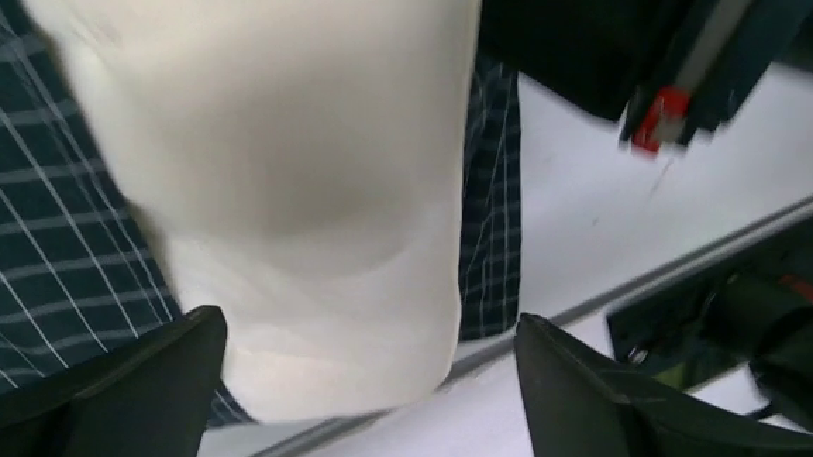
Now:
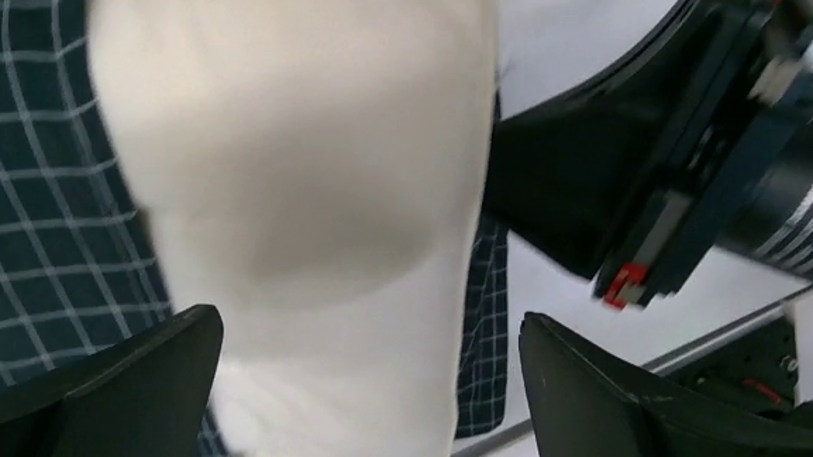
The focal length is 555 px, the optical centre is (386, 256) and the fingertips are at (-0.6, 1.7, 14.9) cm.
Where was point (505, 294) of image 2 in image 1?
[517, 185]
